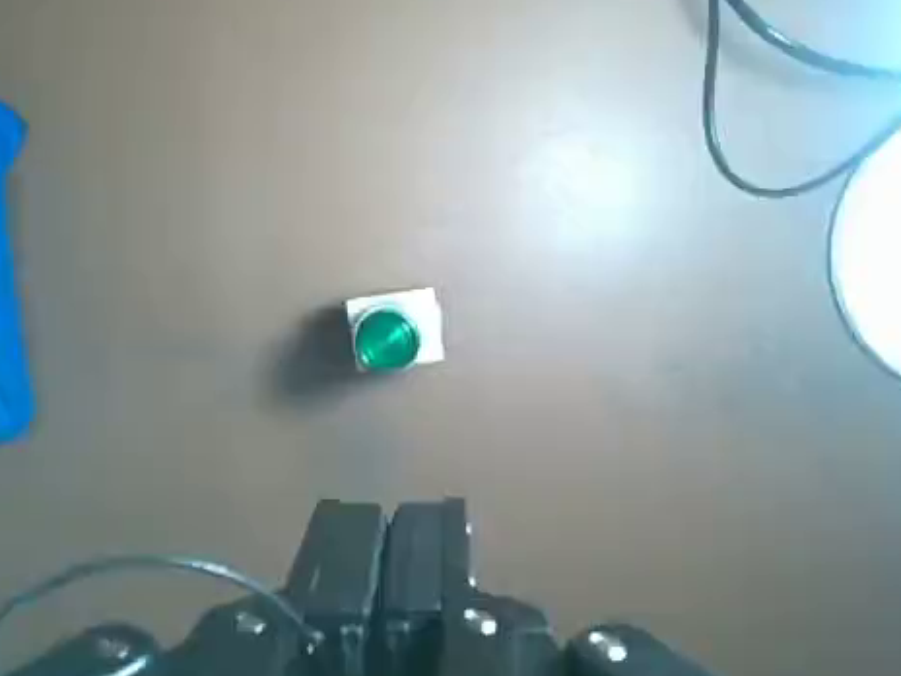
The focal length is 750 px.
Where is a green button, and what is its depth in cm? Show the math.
Location: (387, 337)
Edge pixels: (356, 339), (418, 339)
Size in the image = 418 - 356 = 62 px
Actual size: about 2.3 cm
Depth = focal length * actual size / size in the image = 750 * 2.3 / 62 = 27.8 cm
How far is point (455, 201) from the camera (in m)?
0.350
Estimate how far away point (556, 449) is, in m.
0.363
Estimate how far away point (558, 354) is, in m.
0.358
